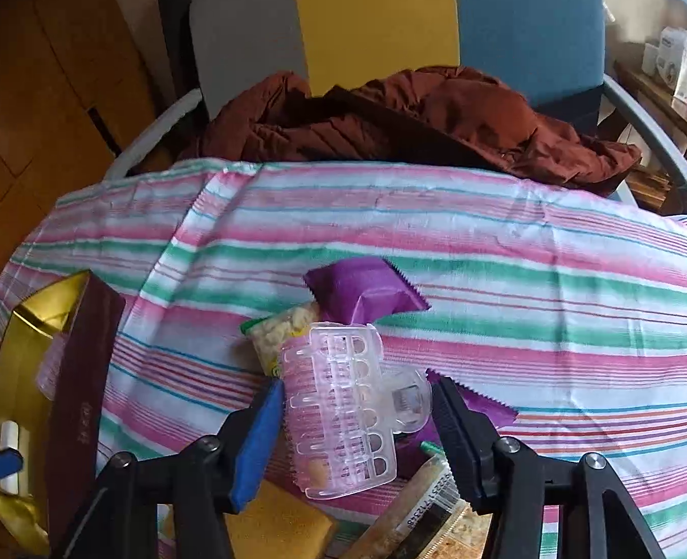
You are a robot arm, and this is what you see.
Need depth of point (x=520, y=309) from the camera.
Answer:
Approximately 7 inches
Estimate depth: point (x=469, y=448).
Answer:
Approximately 3 inches
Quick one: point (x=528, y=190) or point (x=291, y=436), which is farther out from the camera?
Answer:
Point (x=528, y=190)
